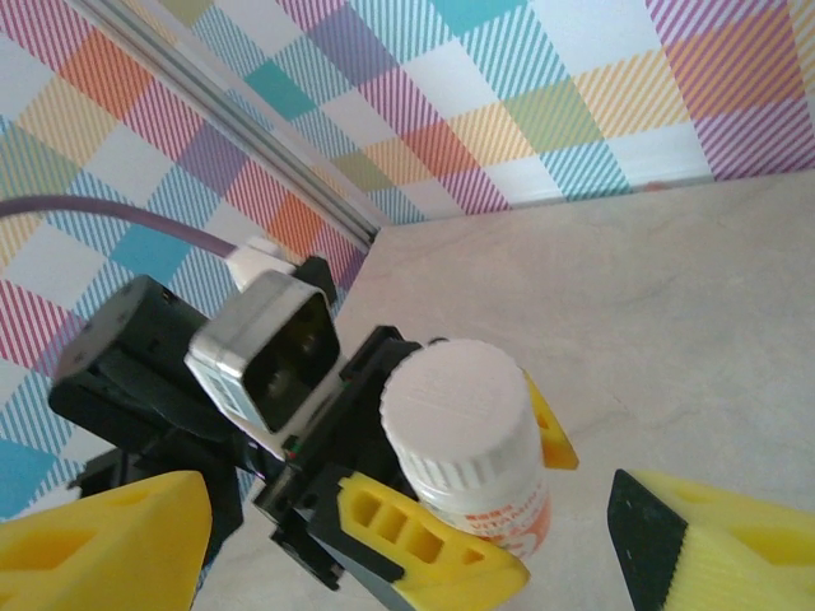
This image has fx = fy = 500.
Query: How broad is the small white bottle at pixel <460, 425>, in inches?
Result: 1.5 in
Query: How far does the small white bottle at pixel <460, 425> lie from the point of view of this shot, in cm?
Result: 12.9 cm
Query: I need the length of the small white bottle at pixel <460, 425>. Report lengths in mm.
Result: 63 mm
